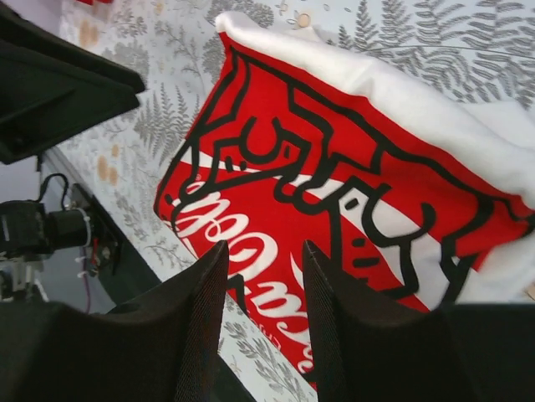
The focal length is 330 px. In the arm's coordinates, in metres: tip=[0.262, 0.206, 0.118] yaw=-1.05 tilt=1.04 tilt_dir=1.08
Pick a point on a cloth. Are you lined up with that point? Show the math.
Cloth: at (314, 142)
Spot straight below the gripper: (348, 231)
Error right in the picture ≈ -0.028 m
Error up in the picture ≈ 0.058 m
Picture right, in the arm's axes = (cos(yaw), sin(yaw)) = (cos(-1.05), sin(-1.05)) = (0.498, -0.867)
Picture up, in the arm's axes = (-sin(yaw), cos(yaw)) = (0.867, 0.498)
Move = error right × picture right + error up × picture up = -0.028 × (0.498, -0.867) + 0.058 × (0.867, 0.498) = (0.036, 0.053) m
New position = tip + move = (0.262, 0.206) + (0.036, 0.053) = (0.298, 0.259) m
Distance to move = √(0.036² + 0.053²) = 0.064 m
Lined up (within 0.02 m)? 0.064 ≥ 0.02, so no
